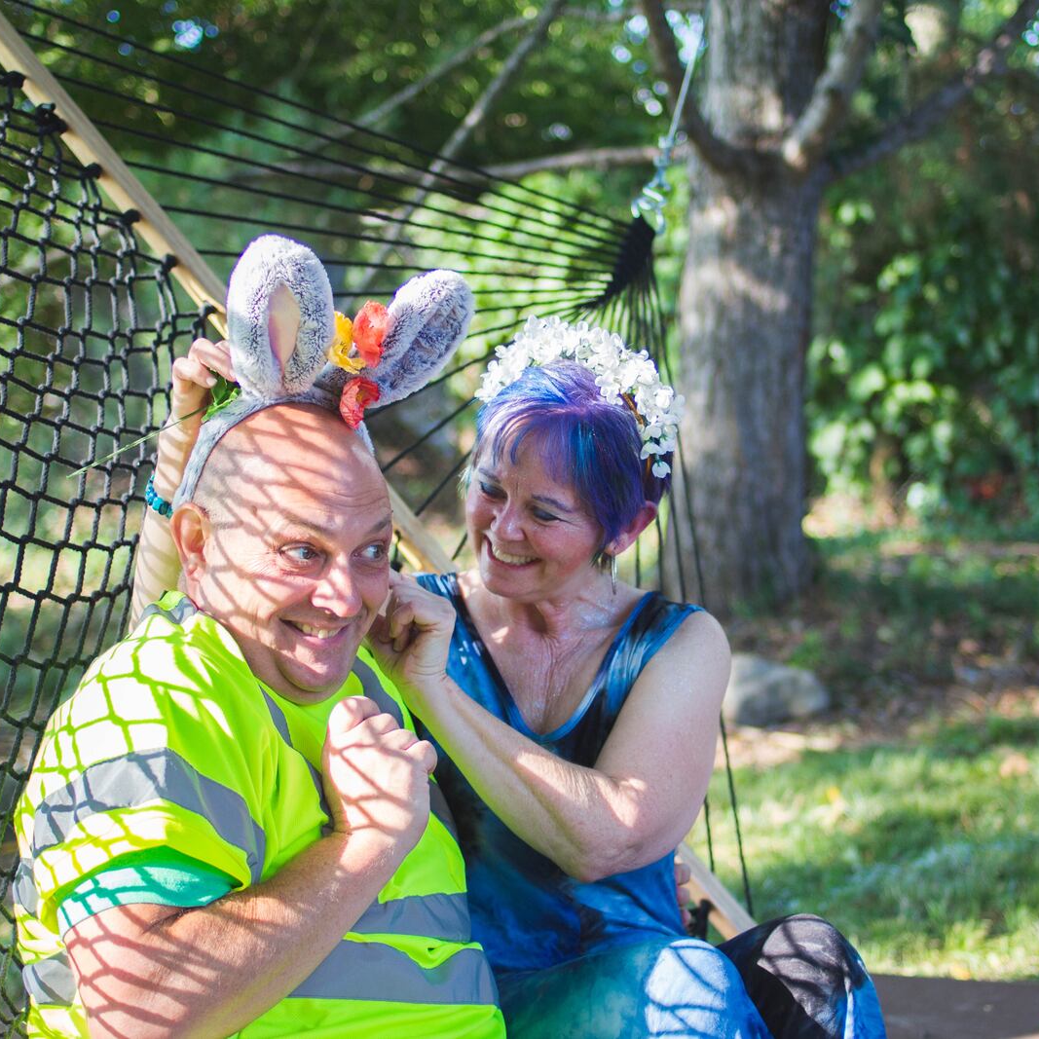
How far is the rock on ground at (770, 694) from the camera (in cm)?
463.3
